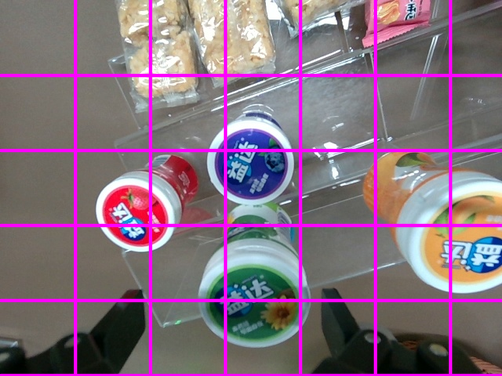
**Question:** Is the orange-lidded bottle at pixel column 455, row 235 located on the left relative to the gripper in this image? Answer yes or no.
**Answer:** No.

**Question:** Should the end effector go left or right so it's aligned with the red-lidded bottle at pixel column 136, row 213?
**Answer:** Left.

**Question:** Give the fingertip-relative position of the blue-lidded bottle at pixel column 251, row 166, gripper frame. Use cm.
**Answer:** Right by 0.8 cm, then up by 6.2 cm, then forward by 4.2 cm.

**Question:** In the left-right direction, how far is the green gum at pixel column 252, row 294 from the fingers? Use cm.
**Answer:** Right by 0.9 cm.

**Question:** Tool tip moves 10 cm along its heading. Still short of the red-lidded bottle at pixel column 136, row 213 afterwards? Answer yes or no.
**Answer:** No.

